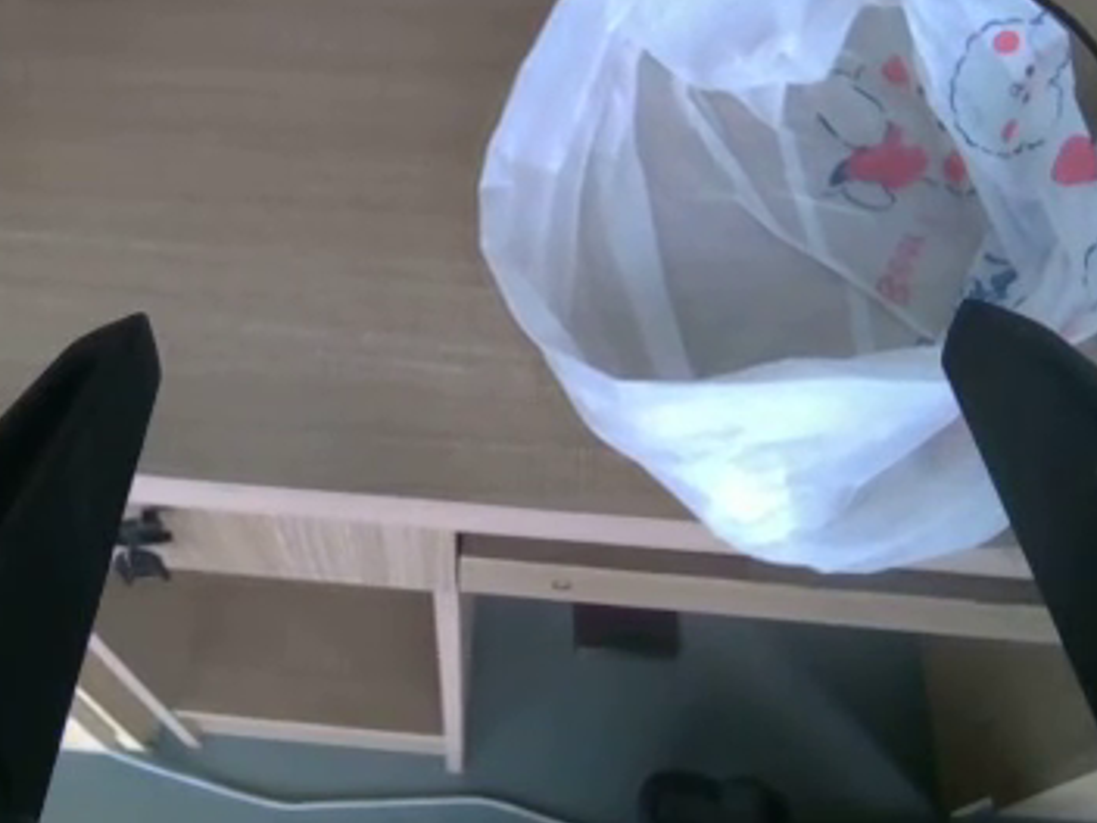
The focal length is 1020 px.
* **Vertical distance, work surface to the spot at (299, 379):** 0.0 cm
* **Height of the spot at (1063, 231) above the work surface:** 6.7 cm
